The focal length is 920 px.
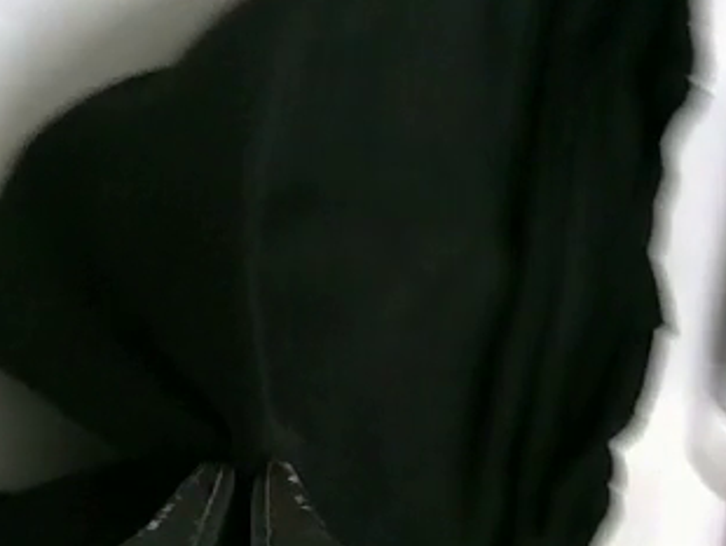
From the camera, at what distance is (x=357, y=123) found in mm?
252

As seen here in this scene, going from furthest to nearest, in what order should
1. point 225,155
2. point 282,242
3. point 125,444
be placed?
point 282,242, point 225,155, point 125,444

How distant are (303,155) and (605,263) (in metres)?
0.20

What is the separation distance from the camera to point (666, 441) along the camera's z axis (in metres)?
0.58

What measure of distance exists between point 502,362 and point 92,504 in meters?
0.19

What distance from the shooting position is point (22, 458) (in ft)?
0.56

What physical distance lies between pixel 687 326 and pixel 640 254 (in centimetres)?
20.1

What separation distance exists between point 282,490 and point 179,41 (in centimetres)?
11.7

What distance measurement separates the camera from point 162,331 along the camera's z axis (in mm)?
172

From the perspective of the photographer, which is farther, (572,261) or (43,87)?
(572,261)

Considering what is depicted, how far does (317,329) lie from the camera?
241mm

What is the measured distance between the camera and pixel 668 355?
56.3cm

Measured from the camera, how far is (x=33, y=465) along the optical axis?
0.569ft

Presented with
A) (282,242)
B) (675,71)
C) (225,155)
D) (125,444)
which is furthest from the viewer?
(675,71)

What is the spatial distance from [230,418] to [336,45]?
0.367ft

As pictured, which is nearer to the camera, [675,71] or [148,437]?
[148,437]

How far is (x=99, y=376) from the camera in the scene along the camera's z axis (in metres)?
0.17

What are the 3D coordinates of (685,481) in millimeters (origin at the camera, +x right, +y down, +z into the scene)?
(220, 144, 638)

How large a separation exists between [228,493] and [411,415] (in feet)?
0.54

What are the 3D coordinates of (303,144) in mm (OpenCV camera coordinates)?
(-15, -32, 232)

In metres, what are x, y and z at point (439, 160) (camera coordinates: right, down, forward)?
(0.022, -0.034, 0.289)

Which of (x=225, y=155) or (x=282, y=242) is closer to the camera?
(x=225, y=155)

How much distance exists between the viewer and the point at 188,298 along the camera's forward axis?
0.17m
